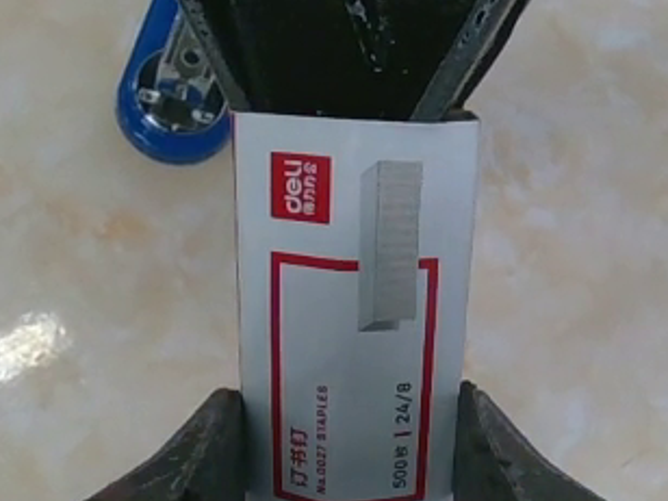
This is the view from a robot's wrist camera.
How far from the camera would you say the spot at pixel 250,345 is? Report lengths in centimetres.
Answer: 13.5 centimetres from the camera.
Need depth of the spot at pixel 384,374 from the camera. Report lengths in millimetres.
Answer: It's 132 millimetres away.
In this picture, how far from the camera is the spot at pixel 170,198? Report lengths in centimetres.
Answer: It's roughly 27.1 centimetres from the lens.
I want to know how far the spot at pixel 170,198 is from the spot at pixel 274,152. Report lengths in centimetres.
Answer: About 15.2 centimetres.
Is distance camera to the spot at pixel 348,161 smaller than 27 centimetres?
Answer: Yes
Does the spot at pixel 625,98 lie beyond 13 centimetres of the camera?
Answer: Yes
